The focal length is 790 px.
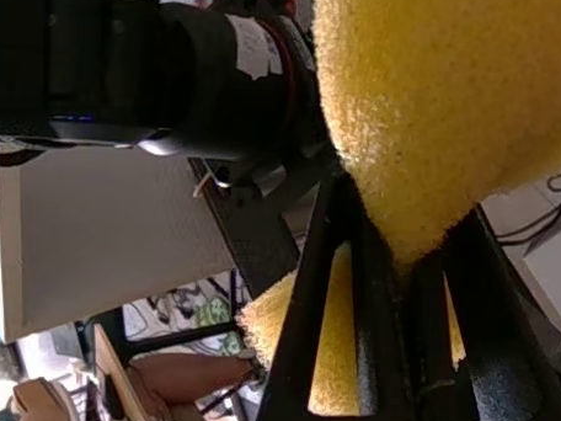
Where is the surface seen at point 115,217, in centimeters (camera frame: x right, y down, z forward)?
(-34.0, 1.4, 166.6)

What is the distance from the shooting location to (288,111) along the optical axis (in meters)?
0.456

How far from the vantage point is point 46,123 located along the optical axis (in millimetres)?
365

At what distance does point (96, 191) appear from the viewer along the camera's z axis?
5.290 feet

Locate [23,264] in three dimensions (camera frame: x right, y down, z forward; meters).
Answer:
(-0.481, 0.101, 1.518)

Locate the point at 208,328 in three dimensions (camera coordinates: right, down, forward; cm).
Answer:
(-20.4, 34.2, 232.4)

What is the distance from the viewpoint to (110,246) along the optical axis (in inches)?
66.11

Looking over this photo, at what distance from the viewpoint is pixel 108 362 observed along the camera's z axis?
174.0 centimetres

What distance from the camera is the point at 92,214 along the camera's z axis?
161.9 centimetres

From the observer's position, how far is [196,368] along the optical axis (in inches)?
84.67

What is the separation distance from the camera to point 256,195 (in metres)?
0.503

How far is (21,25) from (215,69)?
0.348 ft

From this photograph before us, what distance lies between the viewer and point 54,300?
1.607 metres
